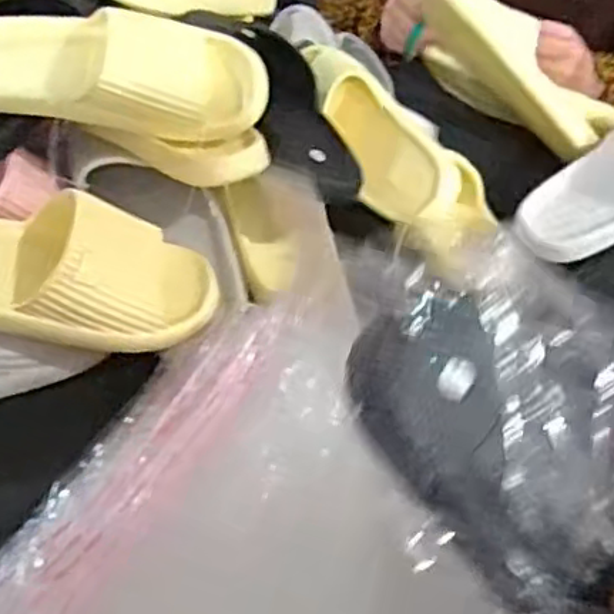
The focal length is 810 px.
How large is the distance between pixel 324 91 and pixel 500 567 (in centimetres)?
55.5

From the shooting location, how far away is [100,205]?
1.935ft

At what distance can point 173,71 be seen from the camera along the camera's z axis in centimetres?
61.5

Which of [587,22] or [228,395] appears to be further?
[587,22]

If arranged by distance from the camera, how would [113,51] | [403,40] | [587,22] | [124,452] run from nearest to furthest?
[124,452], [113,51], [403,40], [587,22]

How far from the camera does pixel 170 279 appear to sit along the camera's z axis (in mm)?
612

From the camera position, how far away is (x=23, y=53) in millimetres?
644

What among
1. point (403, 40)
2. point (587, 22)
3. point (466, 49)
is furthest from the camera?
point (587, 22)

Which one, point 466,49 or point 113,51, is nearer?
point 113,51

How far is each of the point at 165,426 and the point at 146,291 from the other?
114 mm

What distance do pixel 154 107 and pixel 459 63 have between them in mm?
426

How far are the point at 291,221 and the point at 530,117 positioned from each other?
0.31 m

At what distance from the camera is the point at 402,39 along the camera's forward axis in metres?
0.95

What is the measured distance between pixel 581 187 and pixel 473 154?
221mm

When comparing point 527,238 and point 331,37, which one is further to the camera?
point 331,37

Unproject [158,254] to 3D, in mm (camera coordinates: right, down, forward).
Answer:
(-112, -40, 614)

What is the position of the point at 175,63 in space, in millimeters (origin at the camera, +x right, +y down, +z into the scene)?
(-101, -188, 618)

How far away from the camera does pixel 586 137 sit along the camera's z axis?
0.79 metres

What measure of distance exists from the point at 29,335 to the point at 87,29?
259 millimetres

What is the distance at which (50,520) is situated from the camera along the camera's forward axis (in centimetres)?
47.6

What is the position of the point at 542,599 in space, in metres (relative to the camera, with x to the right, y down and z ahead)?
(0.082, 0.101, 0.288)

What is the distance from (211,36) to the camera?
64.5 cm

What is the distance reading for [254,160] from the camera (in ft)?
2.14
